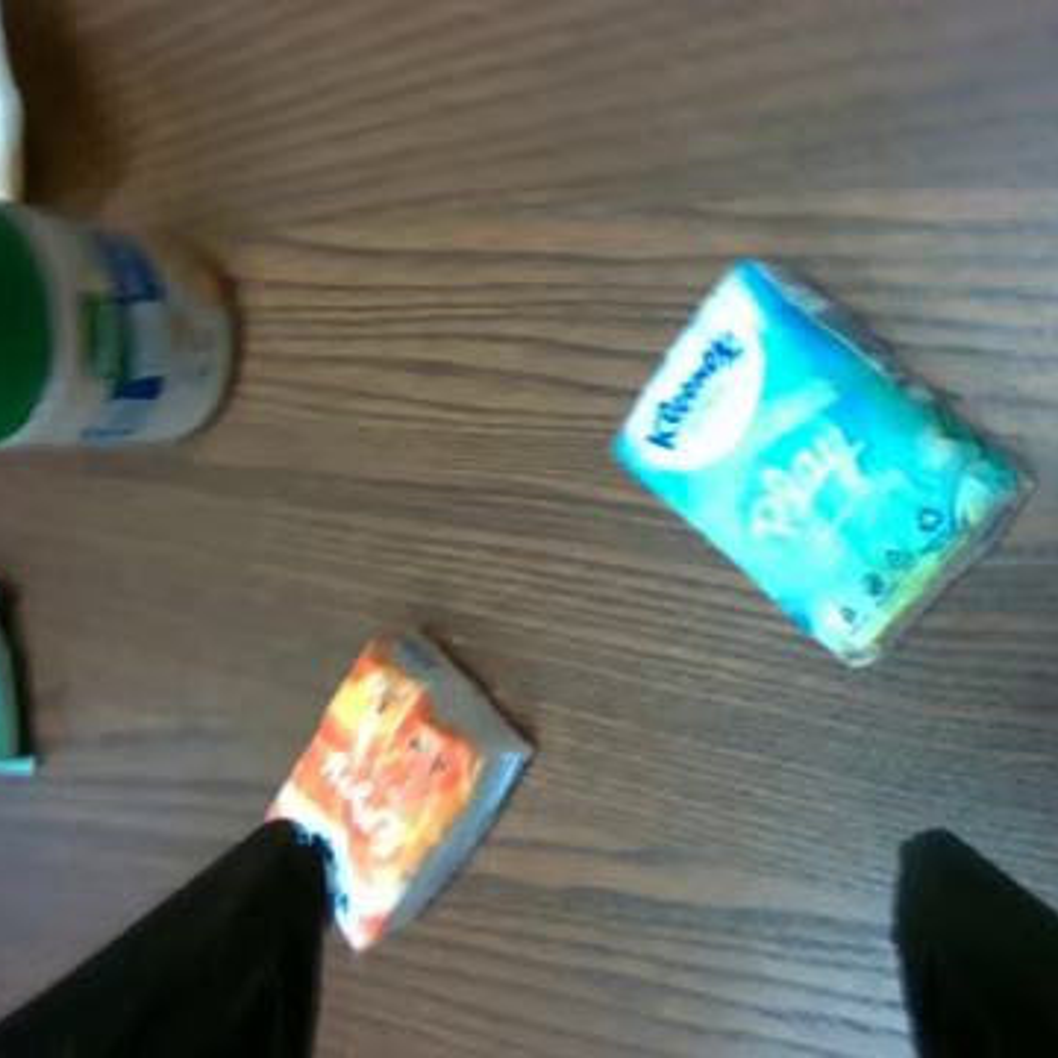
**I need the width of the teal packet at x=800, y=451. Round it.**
2 in, roughly.

